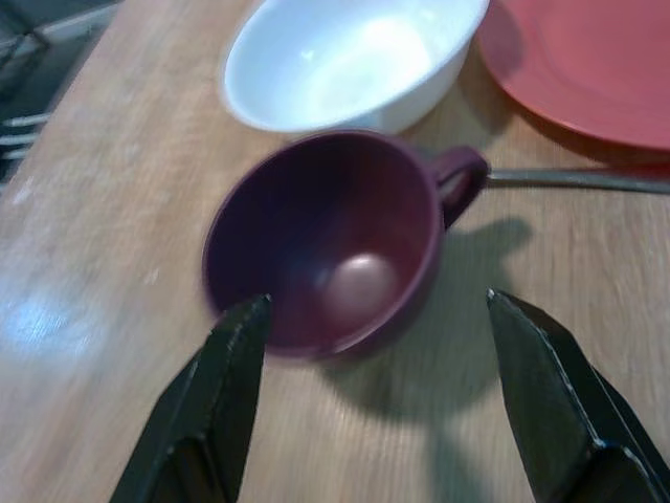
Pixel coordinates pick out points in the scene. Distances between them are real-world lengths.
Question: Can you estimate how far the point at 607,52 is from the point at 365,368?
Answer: Close to 19.1 cm.

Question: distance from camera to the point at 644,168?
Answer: Estimated at 18.3 cm.

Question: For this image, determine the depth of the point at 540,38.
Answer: That's 22.4 cm.

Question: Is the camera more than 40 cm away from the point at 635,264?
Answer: No.

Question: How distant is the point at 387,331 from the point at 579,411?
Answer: Estimated: 7.3 cm.

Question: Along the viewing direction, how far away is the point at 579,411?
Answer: 6.8 cm.

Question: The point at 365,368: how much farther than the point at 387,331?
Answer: The point at 365,368 is 5.1 cm farther back.

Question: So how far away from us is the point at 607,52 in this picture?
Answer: Looks like 20.8 cm.

